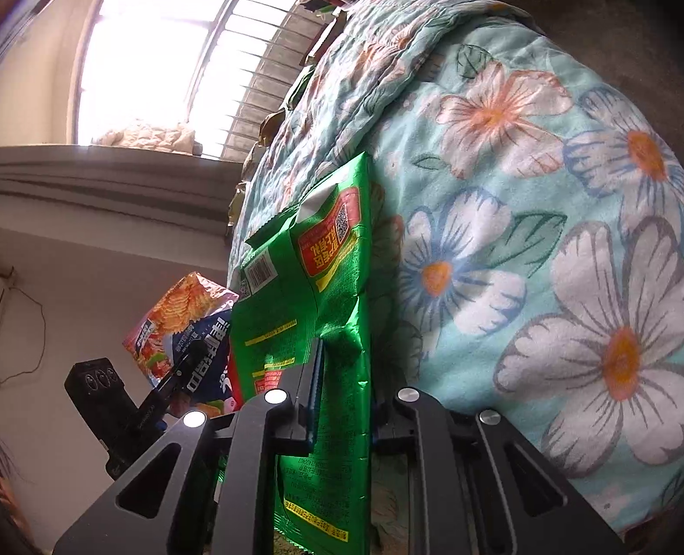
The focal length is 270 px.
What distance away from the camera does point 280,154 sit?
342 millimetres

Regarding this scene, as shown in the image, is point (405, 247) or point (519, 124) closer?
point (519, 124)

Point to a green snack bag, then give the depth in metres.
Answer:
(316, 288), 0.153 metres

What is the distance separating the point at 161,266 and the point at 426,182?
150.6 centimetres

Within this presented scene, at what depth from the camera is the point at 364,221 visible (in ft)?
0.424

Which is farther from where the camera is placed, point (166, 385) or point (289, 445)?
point (166, 385)

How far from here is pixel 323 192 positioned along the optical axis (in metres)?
0.156

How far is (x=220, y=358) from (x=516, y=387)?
0.240 m

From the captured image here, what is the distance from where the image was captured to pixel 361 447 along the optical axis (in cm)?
8.7

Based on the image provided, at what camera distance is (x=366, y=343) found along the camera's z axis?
107 millimetres

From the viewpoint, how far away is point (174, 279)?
4.296 ft

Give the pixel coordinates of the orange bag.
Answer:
[185, 323]

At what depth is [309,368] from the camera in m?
0.101

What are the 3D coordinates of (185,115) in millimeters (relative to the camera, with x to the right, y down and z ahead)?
(-1335, -1398, 1707)

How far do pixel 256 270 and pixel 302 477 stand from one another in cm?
14.2

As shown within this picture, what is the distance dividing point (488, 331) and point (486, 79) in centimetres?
11.3

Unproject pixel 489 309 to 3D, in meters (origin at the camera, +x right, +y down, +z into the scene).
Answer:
(0.049, 0.010, 0.079)

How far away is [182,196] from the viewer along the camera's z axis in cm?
132.8

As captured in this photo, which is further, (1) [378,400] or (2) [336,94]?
(2) [336,94]
